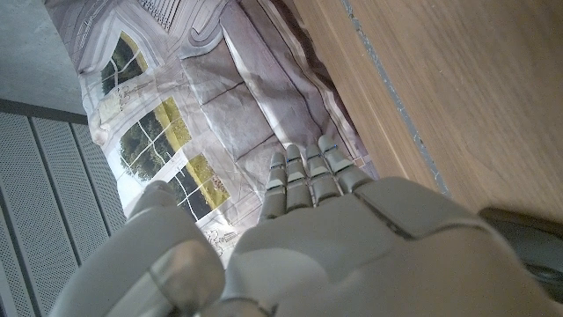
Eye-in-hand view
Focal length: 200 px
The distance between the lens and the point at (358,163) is 55.8 cm.
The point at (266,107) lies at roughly 56.7 cm from the camera.
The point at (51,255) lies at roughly 106.7 cm from the camera.
